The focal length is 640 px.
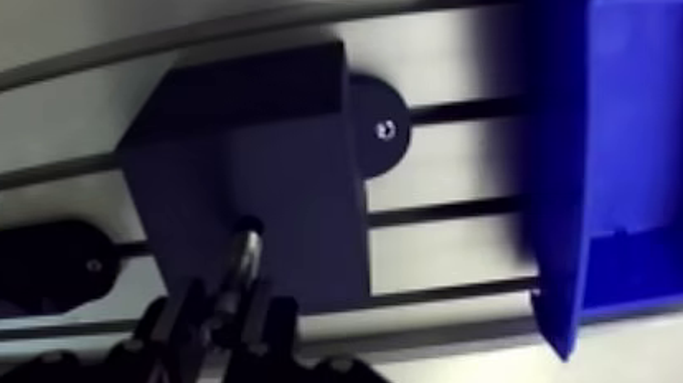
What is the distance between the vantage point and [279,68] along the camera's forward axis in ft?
0.760

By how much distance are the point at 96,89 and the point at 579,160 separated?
197mm

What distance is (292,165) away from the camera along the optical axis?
0.198 meters

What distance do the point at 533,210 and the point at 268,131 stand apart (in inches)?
5.62

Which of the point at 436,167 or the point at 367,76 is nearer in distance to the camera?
the point at 367,76

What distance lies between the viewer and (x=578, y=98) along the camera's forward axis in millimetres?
192

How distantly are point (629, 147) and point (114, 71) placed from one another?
23.1 centimetres

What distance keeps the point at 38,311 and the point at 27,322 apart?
0.062 metres

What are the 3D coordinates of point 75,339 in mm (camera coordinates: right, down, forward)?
(-154, 83, 335)

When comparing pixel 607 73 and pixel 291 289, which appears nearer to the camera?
pixel 291 289

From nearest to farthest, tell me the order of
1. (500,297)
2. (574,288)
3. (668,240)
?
1. (574,288)
2. (668,240)
3. (500,297)

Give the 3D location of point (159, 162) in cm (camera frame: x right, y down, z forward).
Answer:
(-5.8, -1.0, 19.7)

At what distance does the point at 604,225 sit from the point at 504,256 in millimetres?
53

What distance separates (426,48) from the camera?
9.85 inches

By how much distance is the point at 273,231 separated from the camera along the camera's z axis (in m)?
0.211

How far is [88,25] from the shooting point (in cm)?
24.2

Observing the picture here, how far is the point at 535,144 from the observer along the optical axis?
26.1 centimetres

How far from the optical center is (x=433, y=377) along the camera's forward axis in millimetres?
333

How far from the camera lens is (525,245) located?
30.2 centimetres

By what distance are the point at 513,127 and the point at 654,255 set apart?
3.93 inches

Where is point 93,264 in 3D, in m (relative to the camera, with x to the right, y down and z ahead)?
(-0.123, 0.035, 0.294)

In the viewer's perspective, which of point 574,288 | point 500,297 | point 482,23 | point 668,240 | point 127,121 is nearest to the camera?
point 574,288
